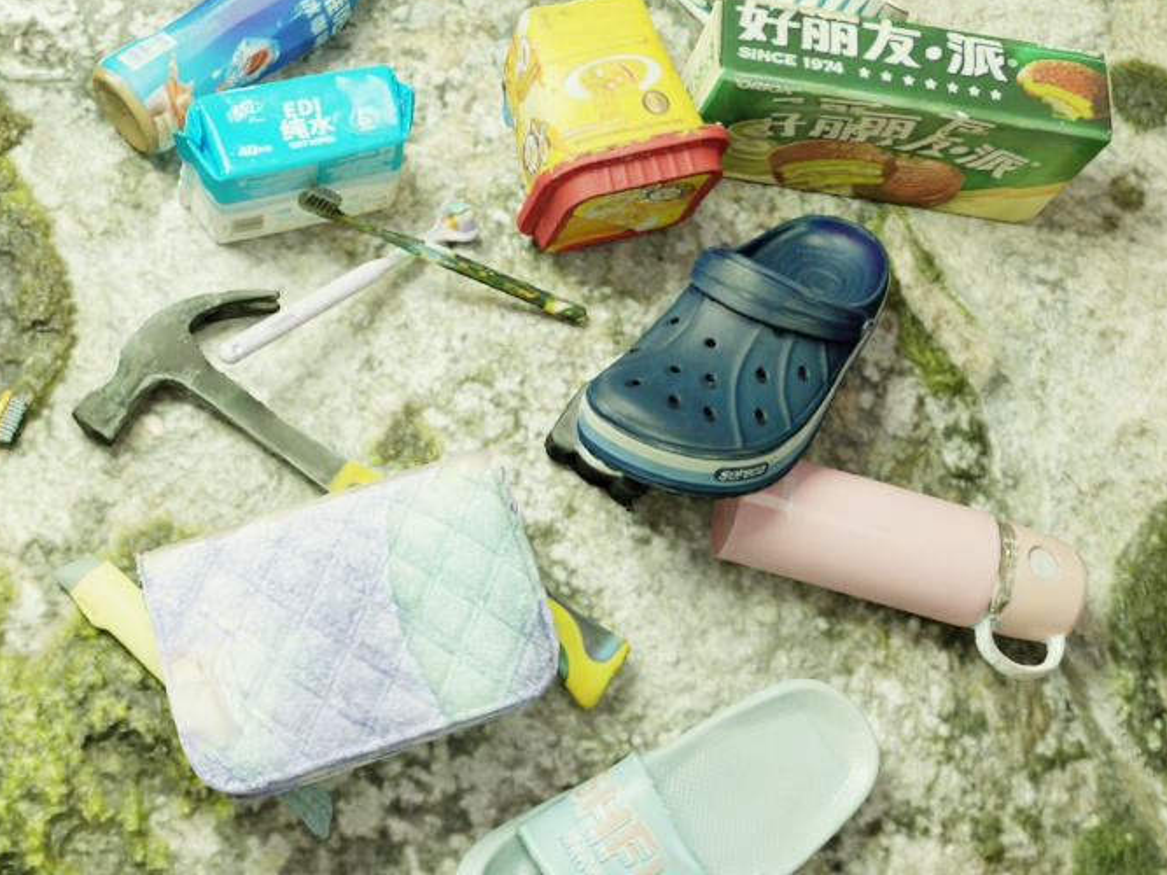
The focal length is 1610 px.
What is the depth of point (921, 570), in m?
0.85
